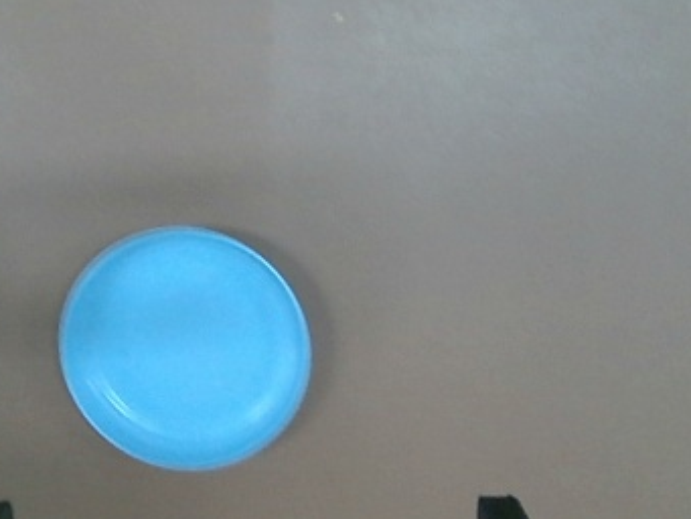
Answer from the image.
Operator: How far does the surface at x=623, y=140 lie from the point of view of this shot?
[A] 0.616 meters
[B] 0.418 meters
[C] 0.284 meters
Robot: [A]
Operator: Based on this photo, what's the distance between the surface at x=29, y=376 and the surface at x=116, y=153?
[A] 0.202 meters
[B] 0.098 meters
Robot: [A]
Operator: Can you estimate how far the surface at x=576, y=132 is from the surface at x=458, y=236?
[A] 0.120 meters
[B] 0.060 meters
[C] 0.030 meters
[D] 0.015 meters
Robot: [A]
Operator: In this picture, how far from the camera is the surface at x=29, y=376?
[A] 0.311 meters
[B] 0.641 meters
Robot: [B]
